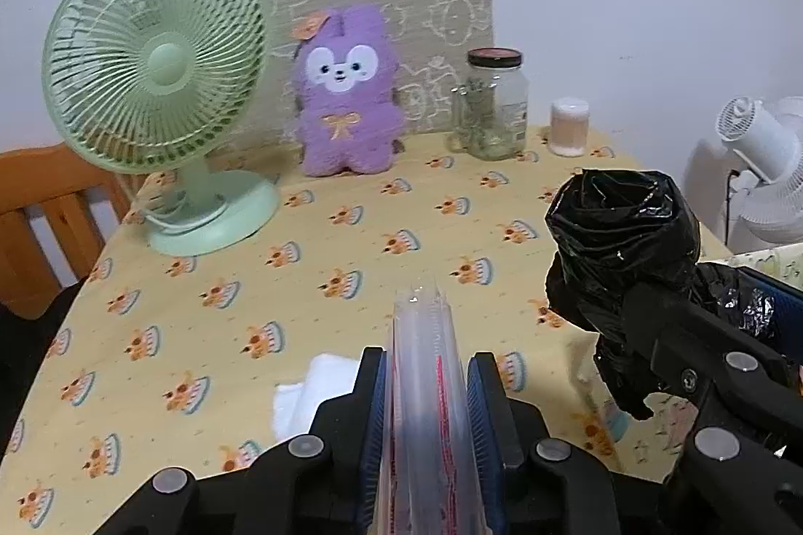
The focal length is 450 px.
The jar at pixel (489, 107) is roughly 0.10 meters across.
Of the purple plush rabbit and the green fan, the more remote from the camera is the purple plush rabbit.
